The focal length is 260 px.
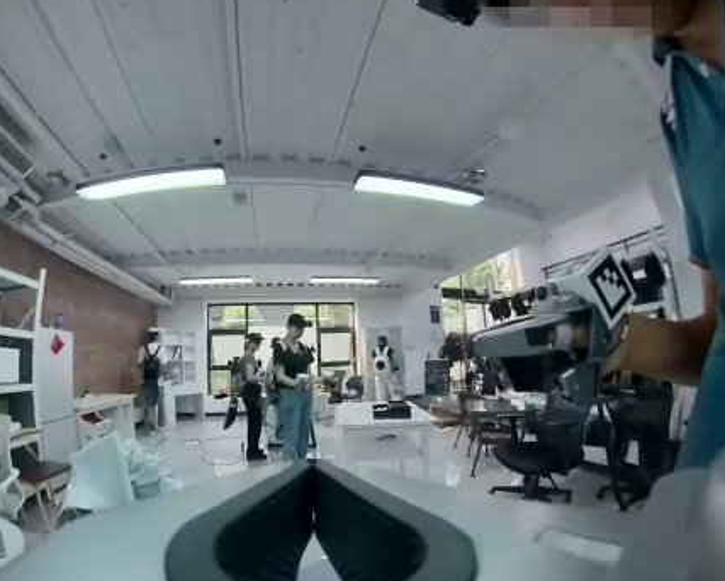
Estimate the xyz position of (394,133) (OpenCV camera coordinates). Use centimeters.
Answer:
(30.3, -134.8, 212.3)

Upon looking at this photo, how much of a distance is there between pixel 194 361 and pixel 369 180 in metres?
4.980

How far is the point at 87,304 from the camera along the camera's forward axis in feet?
8.468

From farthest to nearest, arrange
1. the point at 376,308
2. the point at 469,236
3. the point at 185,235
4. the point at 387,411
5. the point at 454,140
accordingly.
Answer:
the point at 376,308 → the point at 469,236 → the point at 185,235 → the point at 454,140 → the point at 387,411

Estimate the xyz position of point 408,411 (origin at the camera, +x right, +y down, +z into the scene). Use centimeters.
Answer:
(33.1, 80.8, 161.6)

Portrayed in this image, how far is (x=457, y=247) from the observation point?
4.557 m

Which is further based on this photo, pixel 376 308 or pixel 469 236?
pixel 376 308

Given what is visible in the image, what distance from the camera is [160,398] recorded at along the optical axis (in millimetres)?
3413

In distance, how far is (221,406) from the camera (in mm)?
4551

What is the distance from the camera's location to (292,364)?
2285 millimetres

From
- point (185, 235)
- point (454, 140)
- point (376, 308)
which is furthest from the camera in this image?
point (376, 308)

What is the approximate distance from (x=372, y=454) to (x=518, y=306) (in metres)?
2.563

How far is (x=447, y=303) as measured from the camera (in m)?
5.821

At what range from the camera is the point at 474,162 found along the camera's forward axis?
2509 mm

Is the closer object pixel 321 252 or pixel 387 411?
pixel 387 411

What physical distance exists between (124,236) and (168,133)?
2188 millimetres

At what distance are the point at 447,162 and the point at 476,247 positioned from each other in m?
2.380

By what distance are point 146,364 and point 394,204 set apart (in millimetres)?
4663

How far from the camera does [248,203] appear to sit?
279.1cm

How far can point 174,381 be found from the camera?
14.209 feet

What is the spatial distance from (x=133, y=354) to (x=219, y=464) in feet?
11.062

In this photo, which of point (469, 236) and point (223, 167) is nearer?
point (223, 167)

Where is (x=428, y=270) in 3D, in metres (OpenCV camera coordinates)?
(1.297, -0.396, 5.116)
